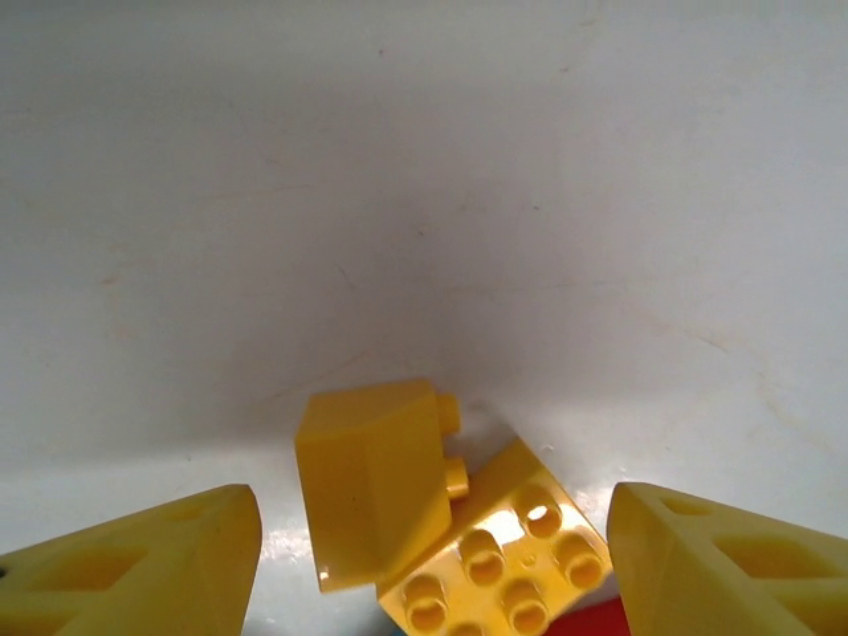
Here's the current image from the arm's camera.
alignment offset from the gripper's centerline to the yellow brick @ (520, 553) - Right by 2.0 cm, then down by 2.6 cm.
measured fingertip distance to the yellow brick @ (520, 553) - 3.6 cm.
